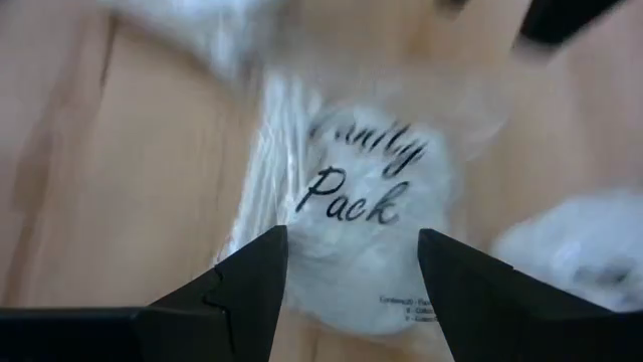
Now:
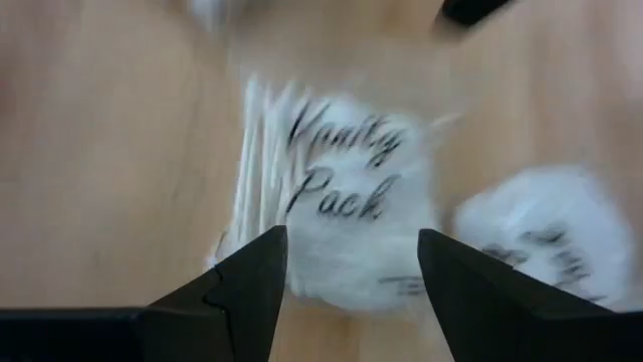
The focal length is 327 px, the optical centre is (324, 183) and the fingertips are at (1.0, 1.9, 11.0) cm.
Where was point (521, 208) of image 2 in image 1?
[572, 240]
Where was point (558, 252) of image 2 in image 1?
[624, 294]
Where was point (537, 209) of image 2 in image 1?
[590, 243]
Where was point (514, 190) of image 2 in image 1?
[561, 219]
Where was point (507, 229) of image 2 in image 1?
[559, 265]
